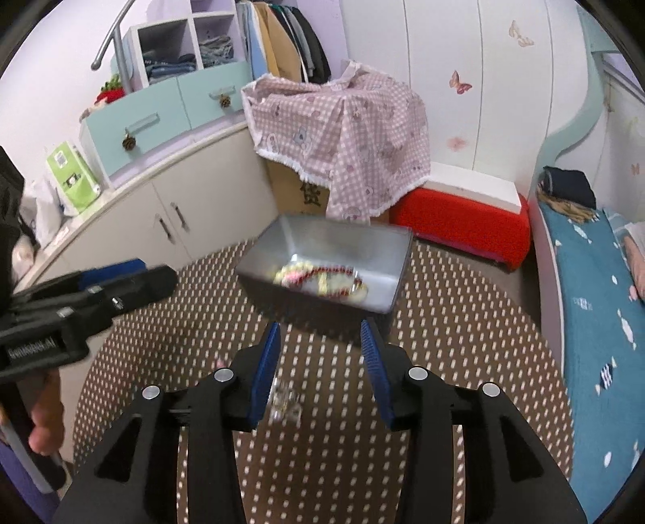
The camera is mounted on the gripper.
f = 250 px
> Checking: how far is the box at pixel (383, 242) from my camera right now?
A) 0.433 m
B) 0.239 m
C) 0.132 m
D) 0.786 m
B
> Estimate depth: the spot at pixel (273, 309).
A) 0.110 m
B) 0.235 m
B
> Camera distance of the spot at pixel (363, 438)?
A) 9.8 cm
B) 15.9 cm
B
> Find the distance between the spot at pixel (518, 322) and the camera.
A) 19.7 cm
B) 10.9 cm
A
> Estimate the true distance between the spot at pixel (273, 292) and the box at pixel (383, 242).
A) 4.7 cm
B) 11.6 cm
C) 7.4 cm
B
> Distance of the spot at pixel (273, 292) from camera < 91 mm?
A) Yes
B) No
B
